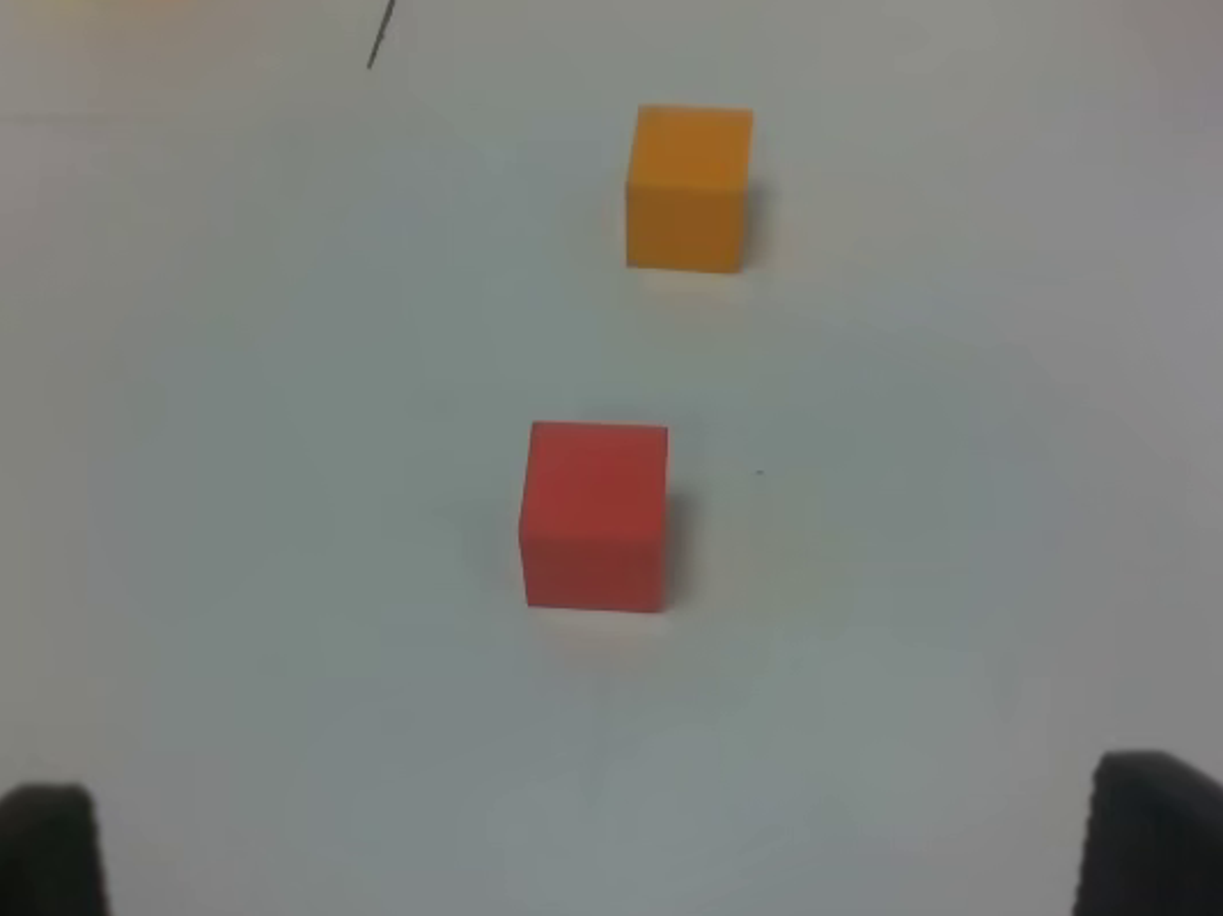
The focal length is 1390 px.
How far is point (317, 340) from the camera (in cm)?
48.4
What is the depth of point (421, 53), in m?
0.585
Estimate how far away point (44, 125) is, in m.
0.560
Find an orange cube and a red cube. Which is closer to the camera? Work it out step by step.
Orange cube: pixel (689, 187), depth ~ 46.7 cm
Red cube: pixel (595, 515), depth ~ 38.7 cm
Compare the depths: 38.7 < 46.7
Closer to the camera: red cube
